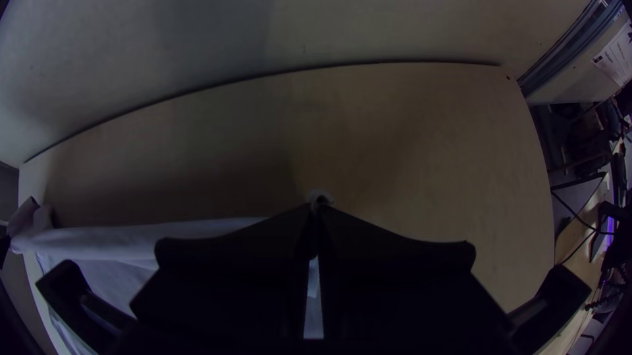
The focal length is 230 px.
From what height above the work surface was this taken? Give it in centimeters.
about 18.7 centimetres

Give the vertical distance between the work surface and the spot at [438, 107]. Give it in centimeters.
about 0.0 centimetres

